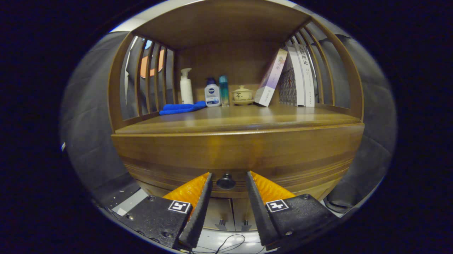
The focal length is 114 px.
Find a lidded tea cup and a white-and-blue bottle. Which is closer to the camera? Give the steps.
Lidded tea cup: at (243, 94), depth: about 38.4 cm
White-and-blue bottle: at (212, 93), depth: about 43.2 cm
Depths: 38.4 < 43.2
Closer to the camera: lidded tea cup
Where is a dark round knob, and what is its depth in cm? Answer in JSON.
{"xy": [226, 182], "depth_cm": 13.0}
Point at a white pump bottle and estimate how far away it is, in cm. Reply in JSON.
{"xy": [186, 86], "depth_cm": 39.1}
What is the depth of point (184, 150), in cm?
14.2
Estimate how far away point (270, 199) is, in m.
0.075
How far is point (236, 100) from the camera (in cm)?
40.1
